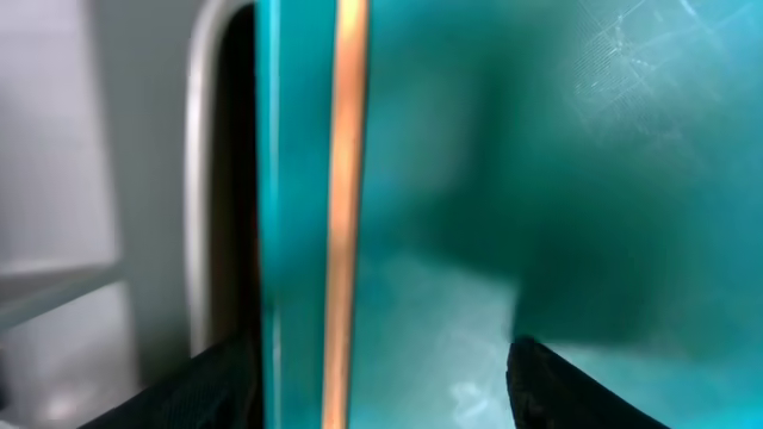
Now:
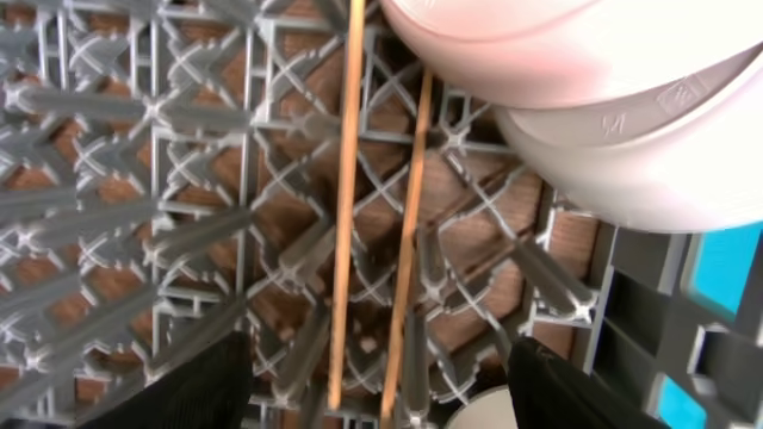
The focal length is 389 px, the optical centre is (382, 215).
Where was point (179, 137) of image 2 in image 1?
out of view
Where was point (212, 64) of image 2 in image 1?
out of view
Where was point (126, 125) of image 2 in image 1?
out of view
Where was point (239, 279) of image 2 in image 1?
out of view
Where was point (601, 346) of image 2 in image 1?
out of view
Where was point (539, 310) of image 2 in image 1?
out of view
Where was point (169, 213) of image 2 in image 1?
out of view
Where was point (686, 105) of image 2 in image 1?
out of view
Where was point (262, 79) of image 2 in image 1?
out of view
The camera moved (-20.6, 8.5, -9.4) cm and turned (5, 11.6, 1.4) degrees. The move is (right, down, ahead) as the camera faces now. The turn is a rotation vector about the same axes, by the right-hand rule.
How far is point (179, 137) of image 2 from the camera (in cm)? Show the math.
Same point in image 1: out of view, so can't triangulate
Estimated depth ≈ 21.1 cm
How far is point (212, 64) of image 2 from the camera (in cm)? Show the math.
Same point in image 1: out of view, so can't triangulate
Estimated depth ≈ 20.0 cm
